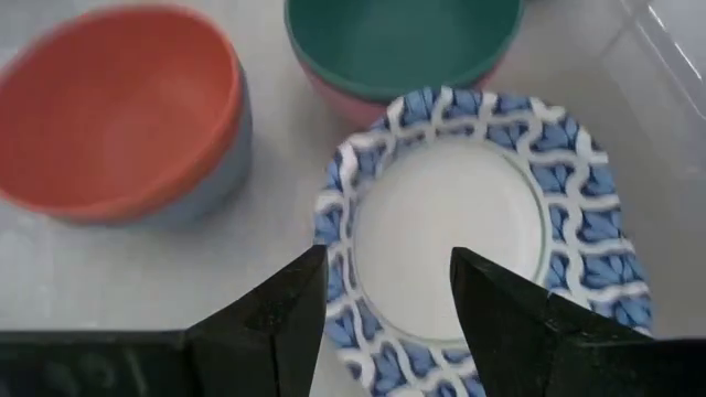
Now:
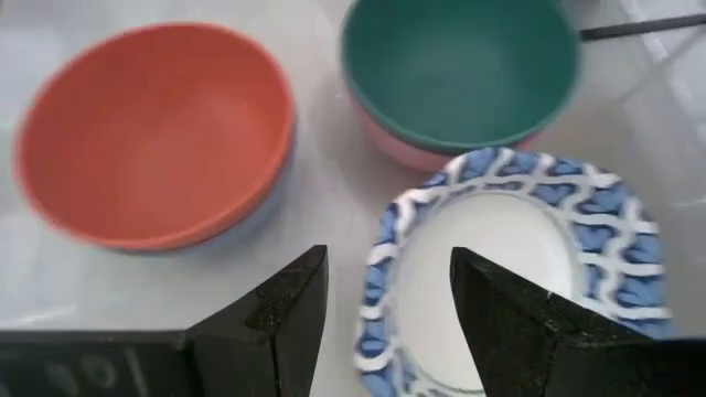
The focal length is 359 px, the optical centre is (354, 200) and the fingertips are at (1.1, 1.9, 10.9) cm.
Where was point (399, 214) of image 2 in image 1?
[342, 161]
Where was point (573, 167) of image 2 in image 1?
[517, 101]
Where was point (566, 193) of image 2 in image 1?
[518, 133]
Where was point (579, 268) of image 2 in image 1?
[544, 211]
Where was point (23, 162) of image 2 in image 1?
out of view
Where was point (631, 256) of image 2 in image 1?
[588, 189]
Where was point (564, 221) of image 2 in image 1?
[523, 164]
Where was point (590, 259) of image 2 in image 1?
[552, 199]
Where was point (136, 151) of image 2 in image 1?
[99, 134]
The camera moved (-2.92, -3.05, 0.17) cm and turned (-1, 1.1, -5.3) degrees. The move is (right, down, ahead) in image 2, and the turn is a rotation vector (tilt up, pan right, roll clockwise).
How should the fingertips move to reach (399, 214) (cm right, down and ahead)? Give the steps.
In image 1: (342, 161)
Lens distortion: small
With the camera's turn undone = (342, 161) rotated by (1, -1.1, 5.3) degrees = (339, 153)
Disparity in y = 153 - 214 = -61 px
Pixels from centre = 153 - 200 = -47 px
Depth = (focal length · move down - pixels from centre · move ahead) / disparity = (359 · (-3.05) - (-47) · 0.17) / (-61) = (-1094.95 - (-7.99)) / (-61) = -1086.96 / (-61) = 17.8 cm
Right of the camera = (x - centre x) · depth / focal length = (399 - 354) · 17.8 / 359 = 2.2 cm
Down from the camera = (y - centre y) · depth / focal length = (214 - 200) · 17.8 / 359 = 0.7 cm
From the fingertips = (right, down, depth) - fingertips = (2.2, 0.7, 17.8) - (1.1, 1.9, 10.9) = (1.1, -1.2, 6.9) cm
Would closing now pinch that exact spot? no
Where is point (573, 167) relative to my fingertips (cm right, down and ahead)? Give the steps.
In image 1: (517, 101)
Lens distortion: small
With the camera's turn undone = (517, 101) rotated by (1, -1.1, 5.3) degrees = (518, 110)
Disparity in y = 110 - 167 = -57 px
Pixels from centre = 110 - 200 = -90 px
Depth = (focal length · move down - pixels from centre · move ahead) / disparity = (359 · (-3.05) - (-90) · 0.17) / (-57) = (-1094.95 - (-15.3)) / (-57) = -1079.65 / (-57) = 18.9 cm
Right of the camera ≈ 11.7 cm
Down from the camera ≈ -1.8 cm
From the fingertips = (right, down, depth) - fingertips = (11.7, -1.8, 18.9) - (1.1, 1.9, 10.9) = (10.6, -3.7, 8.0) cm
Would closing now pinch that exact spot? no
